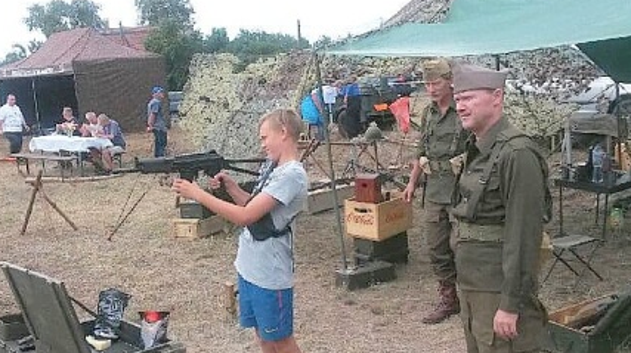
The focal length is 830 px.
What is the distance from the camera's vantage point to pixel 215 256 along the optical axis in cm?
855

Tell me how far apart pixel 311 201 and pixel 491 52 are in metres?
4.92

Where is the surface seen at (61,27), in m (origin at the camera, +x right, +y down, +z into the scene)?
(-19.22, -11.29, 62.08)

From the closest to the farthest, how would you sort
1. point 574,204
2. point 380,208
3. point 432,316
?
point 432,316 < point 380,208 < point 574,204

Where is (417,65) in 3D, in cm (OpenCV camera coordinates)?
(248, -269, 2024)

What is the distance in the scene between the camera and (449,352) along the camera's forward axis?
539 centimetres

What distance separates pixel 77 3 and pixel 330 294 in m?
62.7

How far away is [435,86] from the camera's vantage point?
5.53 meters

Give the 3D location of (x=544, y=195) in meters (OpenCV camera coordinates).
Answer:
(0.89, 0.08, 3.24)

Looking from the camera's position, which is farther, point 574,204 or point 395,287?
point 574,204

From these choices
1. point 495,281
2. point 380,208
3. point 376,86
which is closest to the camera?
point 495,281

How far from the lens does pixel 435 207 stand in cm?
582

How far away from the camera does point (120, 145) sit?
16.9 metres

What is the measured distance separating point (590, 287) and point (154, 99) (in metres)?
11.5

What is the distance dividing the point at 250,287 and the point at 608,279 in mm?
4102

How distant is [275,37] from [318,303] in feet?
129

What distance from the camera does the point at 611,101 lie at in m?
15.6

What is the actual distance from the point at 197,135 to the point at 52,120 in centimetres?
1227

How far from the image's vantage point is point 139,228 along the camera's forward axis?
33.8ft

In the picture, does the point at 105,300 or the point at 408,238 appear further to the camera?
the point at 408,238

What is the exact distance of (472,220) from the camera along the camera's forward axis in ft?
11.1

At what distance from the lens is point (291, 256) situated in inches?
156

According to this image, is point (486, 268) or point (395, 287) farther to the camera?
point (395, 287)
